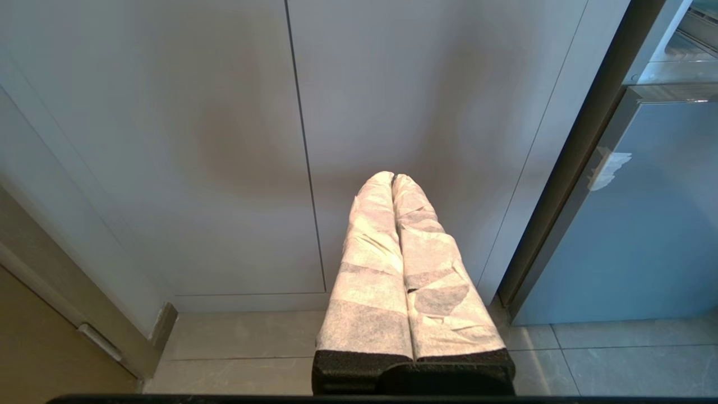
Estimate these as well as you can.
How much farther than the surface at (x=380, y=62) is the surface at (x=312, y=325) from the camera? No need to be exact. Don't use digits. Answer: Five hundred fourteen millimetres
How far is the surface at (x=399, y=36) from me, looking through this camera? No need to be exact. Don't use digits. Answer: Five hundred ninety-two millimetres
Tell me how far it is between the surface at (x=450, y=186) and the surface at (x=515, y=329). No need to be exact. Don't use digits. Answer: Six hundred two millimetres
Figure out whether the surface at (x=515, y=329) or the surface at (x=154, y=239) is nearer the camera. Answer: The surface at (x=154, y=239)
